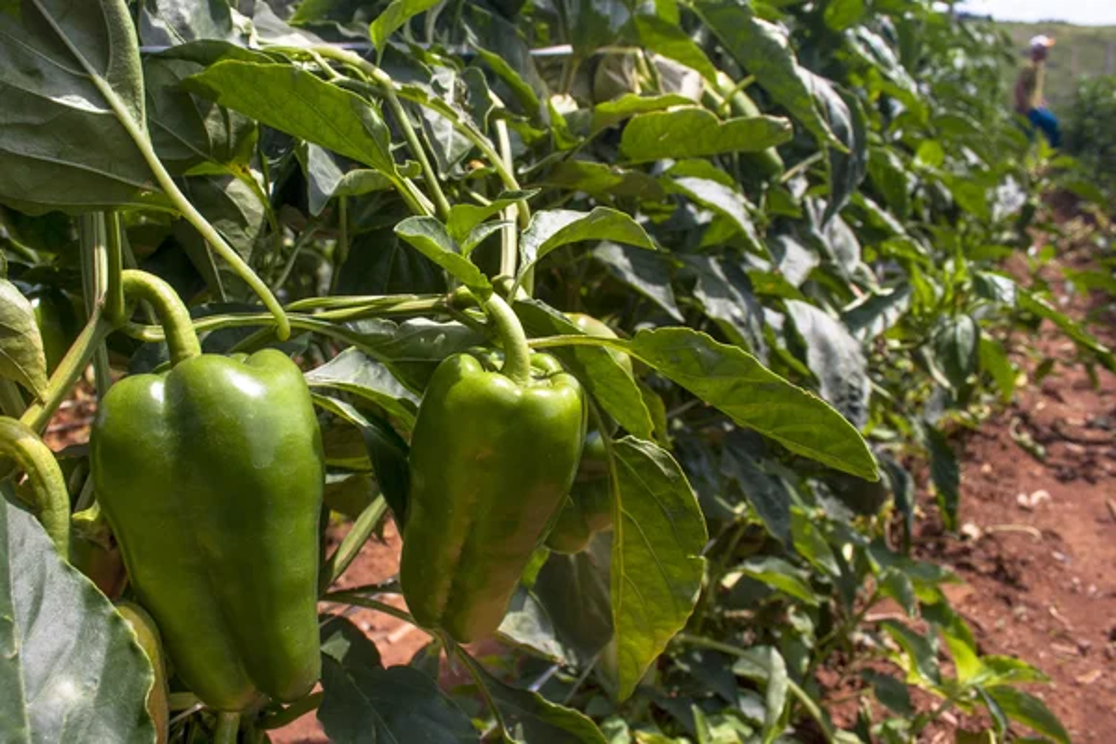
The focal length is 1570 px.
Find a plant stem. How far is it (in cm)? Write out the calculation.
Position in the image: (177, 190)
Edge pixels: (43, 15), (289, 335)
Size in pixels = √((289 − 43)² + (335 − 15)²) = 404 px
Physical size ≈ 14.9 cm
Distance = focal length × physical size ÷ size in pixels = 1570 × 14.9 ÷ 404 = 57.9 cm
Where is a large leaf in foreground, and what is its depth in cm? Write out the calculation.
Position in the image: (651, 555)
Edge pixels: (629, 694), (657, 445)
Size in pixels = √((657 − 629)² + (694 − 445)²) = 251 px
Physical size ≈ 10.7 cm
Distance = focal length × physical size ÷ size in pixels = 1570 × 10.7 ÷ 251 = 66.9 cm
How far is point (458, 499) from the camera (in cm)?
58.9
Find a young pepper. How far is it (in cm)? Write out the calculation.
Position in the image: (216, 510)
Edge pixels: (164, 283), (257, 700)
Size in pixels = √((257 − 164)² + (700 − 283)²) = 427 px
Physical size ≈ 14.7 cm
Distance = focal length × physical size ÷ size in pixels = 1570 × 14.7 ÷ 427 = 54.0 cm
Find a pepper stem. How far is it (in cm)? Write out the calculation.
Position in the image: (164, 313)
Edge pixels: (134, 270), (196, 356)
Size in pixels = √((196 − 134)² + (356 − 270)²) = 106 px
Physical size ≈ 3.7 cm
Distance = focal length × physical size ÷ size in pixels = 1570 × 3.7 ÷ 106 = 54.8 cm
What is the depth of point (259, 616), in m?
0.55
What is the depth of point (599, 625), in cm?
92.7
